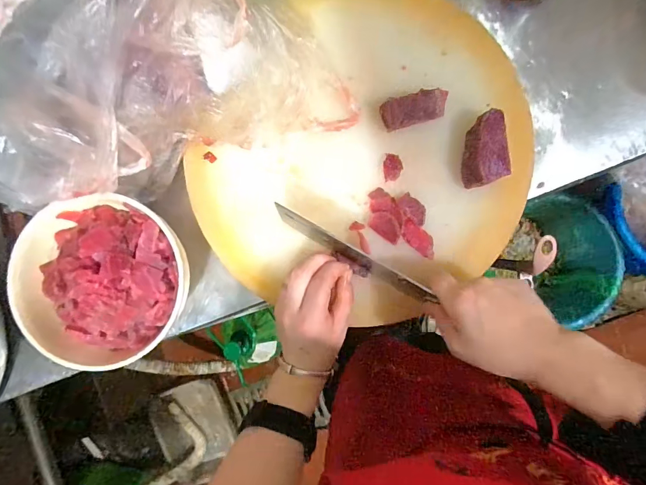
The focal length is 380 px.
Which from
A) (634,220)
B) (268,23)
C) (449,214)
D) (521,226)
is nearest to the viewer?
(268,23)

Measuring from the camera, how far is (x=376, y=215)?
1.295 feet

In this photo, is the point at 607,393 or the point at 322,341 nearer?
the point at 607,393

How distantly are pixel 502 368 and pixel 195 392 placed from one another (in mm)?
1196

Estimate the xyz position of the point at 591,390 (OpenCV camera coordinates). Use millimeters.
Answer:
(178, 98, 239)

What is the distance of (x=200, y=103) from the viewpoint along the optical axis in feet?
1.172

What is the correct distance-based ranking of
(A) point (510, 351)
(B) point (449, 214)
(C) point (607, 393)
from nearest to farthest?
(C) point (607, 393), (A) point (510, 351), (B) point (449, 214)

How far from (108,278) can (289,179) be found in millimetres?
191

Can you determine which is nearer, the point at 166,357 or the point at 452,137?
the point at 452,137

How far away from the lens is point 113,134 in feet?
1.100

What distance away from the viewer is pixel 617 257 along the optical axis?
808 millimetres

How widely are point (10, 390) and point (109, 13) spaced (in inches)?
17.04

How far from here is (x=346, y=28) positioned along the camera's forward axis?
0.396m

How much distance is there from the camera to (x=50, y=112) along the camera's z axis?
0.312 m

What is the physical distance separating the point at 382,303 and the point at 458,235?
4.20 inches

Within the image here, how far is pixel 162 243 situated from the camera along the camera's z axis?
38.0cm

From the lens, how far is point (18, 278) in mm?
386

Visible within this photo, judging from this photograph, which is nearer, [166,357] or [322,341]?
[322,341]

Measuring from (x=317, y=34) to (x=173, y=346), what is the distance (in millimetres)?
926

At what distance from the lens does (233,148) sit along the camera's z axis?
411 mm

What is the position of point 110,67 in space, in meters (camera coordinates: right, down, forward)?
(-0.168, -0.139, 0.320)

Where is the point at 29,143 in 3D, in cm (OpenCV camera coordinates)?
(-21.7, -7.4, 30.5)
